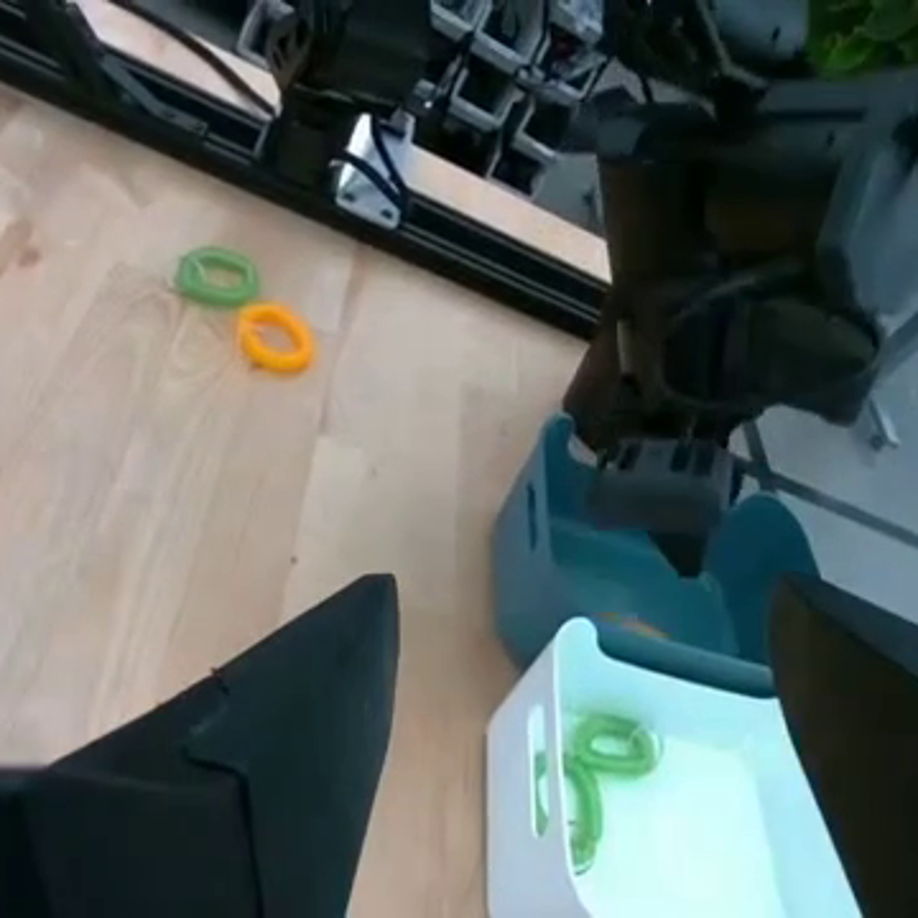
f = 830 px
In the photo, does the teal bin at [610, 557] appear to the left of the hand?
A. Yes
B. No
B.
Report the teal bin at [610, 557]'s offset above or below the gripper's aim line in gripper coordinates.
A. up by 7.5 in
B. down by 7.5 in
B.
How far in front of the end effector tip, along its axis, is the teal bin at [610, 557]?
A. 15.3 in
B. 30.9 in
A.
